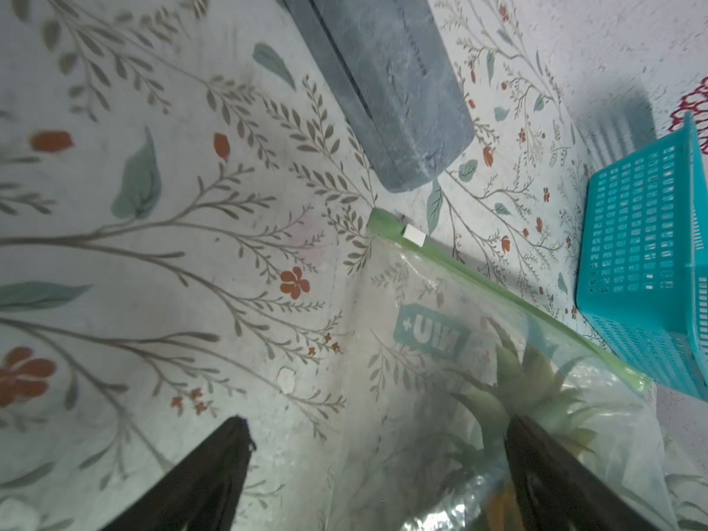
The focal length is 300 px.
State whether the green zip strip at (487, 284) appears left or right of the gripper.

Right

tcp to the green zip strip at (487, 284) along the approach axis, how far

111 mm

